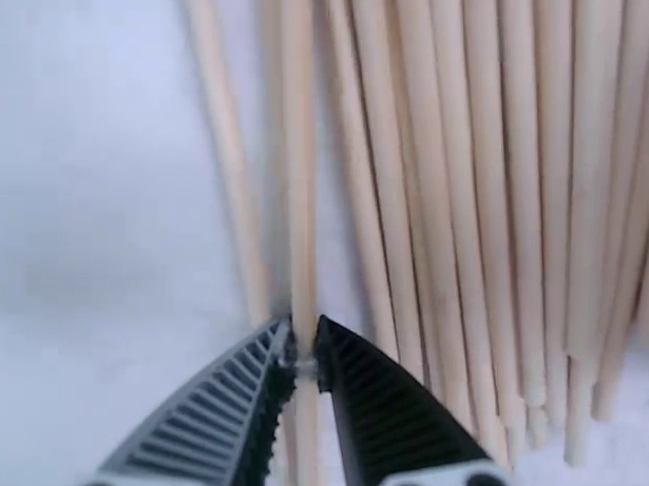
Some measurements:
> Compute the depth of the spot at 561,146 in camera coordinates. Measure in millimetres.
102
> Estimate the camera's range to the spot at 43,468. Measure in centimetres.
14.4
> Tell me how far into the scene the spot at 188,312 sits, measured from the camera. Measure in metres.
0.121
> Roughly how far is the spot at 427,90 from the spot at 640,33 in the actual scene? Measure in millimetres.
42
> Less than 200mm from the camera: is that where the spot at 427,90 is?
yes
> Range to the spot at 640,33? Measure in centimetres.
9.3
